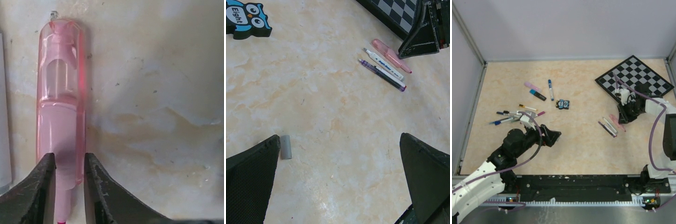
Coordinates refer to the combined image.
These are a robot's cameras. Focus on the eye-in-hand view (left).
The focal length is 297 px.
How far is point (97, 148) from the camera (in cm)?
16.1
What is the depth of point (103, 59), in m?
0.143
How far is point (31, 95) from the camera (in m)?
0.159
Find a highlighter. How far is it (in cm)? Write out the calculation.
Pixel: (62, 108)
Edges: (37, 119), (85, 120)
Apparent size = √((85 - 37)² + (120 - 119)²) = 48 px
Physical size ≈ 2.5 cm
Depth = focal length × physical size / apparent size = 297 × 2.5 / 48 = 15.5 cm
